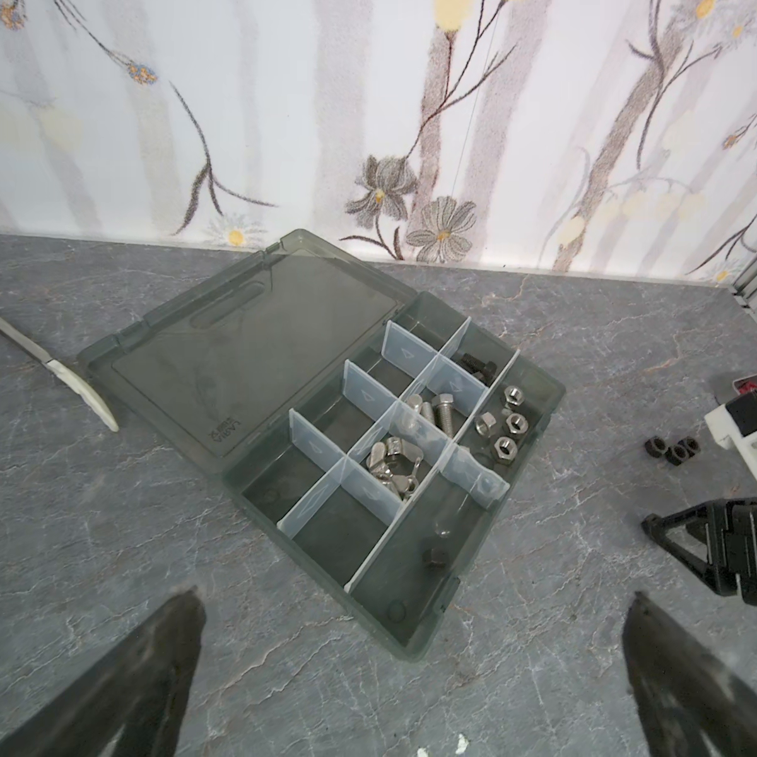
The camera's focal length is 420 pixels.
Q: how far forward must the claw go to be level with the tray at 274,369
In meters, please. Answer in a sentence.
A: Looking down the gripper's axis, the fingertips are behind the tray at 274,369 by 0.344m.
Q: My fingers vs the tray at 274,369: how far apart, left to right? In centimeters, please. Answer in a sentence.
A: To be in line with the tray at 274,369, the fingertips should slide 14.1cm to the left.
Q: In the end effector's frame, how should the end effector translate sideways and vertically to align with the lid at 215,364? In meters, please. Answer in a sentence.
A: It's 0.198m to the left and 0.100m down in the gripper's frame.
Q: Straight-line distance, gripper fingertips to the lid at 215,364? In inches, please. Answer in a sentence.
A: Right now, the lid at 215,364 is 15.8in from the gripper tips.
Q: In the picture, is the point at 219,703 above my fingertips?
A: No.
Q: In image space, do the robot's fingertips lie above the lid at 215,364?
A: No.
